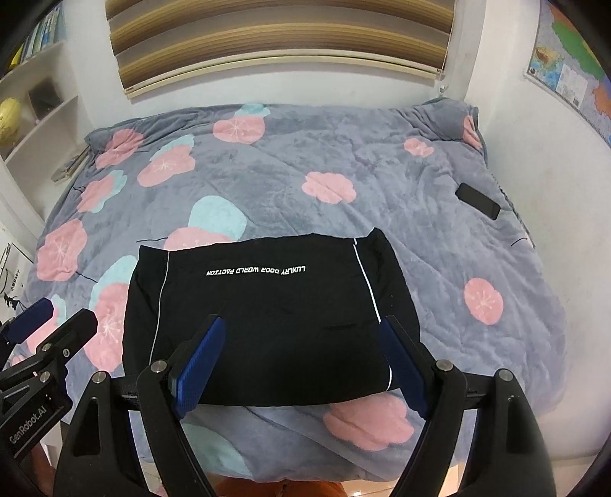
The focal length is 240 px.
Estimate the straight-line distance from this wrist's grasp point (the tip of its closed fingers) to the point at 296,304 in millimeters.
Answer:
235

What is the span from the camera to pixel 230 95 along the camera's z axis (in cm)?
77.5

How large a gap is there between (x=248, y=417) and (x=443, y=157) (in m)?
0.911

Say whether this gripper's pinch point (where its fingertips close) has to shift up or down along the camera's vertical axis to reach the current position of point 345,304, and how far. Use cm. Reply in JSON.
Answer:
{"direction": "down", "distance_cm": 4.4}

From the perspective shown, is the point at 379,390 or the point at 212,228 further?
the point at 212,228

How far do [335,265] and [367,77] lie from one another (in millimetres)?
810

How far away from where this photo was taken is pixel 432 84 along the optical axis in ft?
2.292

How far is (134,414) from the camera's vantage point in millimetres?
274

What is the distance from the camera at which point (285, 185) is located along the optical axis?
0.610m

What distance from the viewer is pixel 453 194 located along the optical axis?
1.969ft

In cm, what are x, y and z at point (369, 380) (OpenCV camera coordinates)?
(9.8, 19.3, 30.9)

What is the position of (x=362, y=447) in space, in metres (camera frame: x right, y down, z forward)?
(0.087, 0.296, 0.259)

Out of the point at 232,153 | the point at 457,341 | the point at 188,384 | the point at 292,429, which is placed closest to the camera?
the point at 188,384

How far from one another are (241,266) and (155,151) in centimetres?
71.9

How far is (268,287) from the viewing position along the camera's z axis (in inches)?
14.59

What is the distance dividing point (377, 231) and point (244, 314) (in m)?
0.282

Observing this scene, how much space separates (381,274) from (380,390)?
193 millimetres

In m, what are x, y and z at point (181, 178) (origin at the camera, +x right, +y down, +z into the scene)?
(-0.380, -0.231, 0.631)

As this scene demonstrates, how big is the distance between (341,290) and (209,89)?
92.9 centimetres

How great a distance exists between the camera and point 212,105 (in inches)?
31.40

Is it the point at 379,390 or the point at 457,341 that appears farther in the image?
the point at 457,341

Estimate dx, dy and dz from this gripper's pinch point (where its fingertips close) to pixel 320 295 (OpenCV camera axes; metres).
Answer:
(0.024, 0.030, 0.240)

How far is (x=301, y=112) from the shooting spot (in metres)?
0.781

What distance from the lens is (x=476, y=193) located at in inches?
22.80

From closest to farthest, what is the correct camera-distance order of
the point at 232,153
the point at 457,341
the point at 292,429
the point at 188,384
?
the point at 188,384 < the point at 292,429 < the point at 457,341 < the point at 232,153

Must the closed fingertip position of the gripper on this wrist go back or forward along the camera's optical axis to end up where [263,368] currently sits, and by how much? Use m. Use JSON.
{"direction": "forward", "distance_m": 0.190}

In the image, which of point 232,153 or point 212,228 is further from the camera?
point 232,153
